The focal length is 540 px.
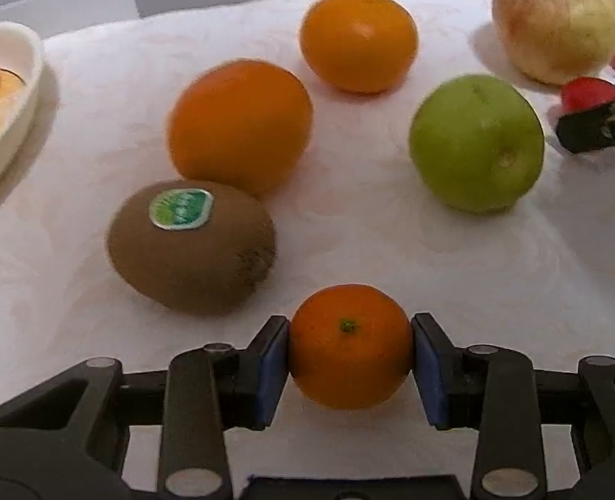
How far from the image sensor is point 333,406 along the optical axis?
0.142 metres

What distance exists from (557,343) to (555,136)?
0.364 feet

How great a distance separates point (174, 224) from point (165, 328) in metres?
0.043

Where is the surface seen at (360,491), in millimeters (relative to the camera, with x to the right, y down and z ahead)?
(6, 31, 64)

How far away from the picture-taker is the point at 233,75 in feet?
0.668

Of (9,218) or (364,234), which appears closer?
(364,234)

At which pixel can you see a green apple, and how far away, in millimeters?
(476, 142), 181 millimeters

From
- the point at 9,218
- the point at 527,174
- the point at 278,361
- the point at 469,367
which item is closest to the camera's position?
the point at 469,367

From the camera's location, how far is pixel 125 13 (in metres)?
0.318

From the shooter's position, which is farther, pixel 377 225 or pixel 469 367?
pixel 377 225

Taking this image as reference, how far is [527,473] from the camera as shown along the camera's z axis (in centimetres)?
6.3

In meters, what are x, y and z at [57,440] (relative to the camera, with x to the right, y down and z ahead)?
(-0.038, 0.029, 0.071)

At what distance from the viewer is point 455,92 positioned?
188 mm

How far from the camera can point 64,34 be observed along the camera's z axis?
32.2 cm

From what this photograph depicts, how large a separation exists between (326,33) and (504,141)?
0.342 ft

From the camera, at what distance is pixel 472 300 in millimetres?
188

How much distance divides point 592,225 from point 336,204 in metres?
0.108

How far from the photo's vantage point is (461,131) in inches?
7.19

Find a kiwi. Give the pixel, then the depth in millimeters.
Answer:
(191, 245), 171 millimeters
